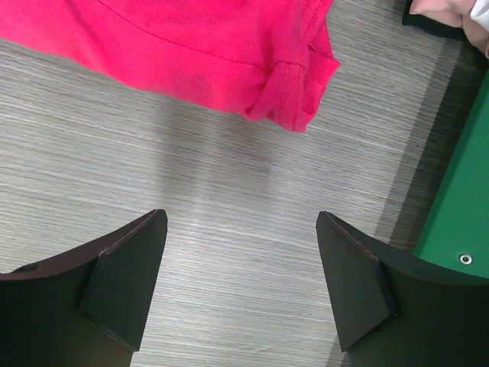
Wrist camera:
If the image were cropped to keep only x < width / 2, would the part of the pale pink cloth at (452, 13) be cut out?
yes
Taking min over x of the image's centre point and the pale pink cloth at (452, 13), which would be picked, the centre or the object?
the centre
